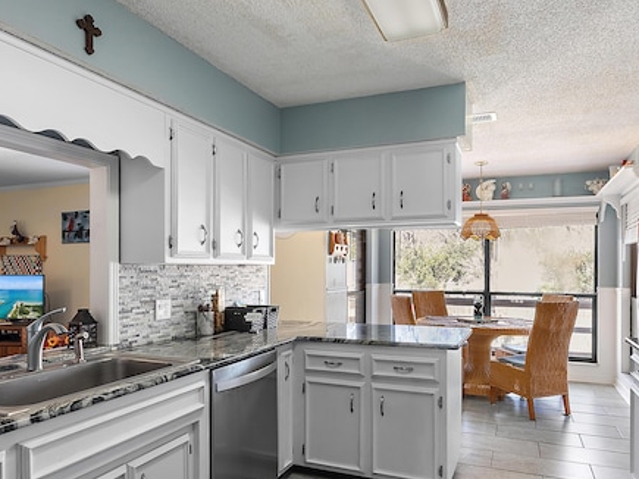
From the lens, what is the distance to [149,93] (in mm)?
2534

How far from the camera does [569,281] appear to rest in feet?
20.1

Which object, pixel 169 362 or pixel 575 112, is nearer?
pixel 169 362

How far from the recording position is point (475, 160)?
18.0ft

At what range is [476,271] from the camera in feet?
21.6

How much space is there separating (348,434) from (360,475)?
253mm

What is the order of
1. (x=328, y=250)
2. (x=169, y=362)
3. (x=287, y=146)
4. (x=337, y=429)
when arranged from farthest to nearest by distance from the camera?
(x=328, y=250) → (x=287, y=146) → (x=337, y=429) → (x=169, y=362)

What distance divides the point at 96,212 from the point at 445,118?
7.26 feet

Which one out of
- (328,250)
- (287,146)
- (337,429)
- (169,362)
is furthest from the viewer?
(328,250)

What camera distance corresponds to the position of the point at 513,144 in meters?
4.79

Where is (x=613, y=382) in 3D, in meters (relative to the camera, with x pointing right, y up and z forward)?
(3.46, -1.69, 5.64)

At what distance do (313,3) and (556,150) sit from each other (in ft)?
11.9

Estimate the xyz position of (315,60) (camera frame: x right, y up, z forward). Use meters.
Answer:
(-0.02, 1.05, 2.97)

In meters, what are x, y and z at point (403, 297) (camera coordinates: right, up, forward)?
(0.91, -0.63, 5.27)

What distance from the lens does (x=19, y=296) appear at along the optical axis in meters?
5.40

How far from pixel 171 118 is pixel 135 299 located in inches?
40.4

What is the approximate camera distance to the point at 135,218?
273 centimetres

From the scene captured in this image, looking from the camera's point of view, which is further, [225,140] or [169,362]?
[225,140]

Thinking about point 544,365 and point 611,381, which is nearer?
point 544,365

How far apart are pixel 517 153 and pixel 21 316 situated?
18.1ft

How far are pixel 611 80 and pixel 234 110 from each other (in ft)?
8.00

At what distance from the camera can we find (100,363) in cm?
237

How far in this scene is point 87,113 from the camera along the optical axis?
220 centimetres
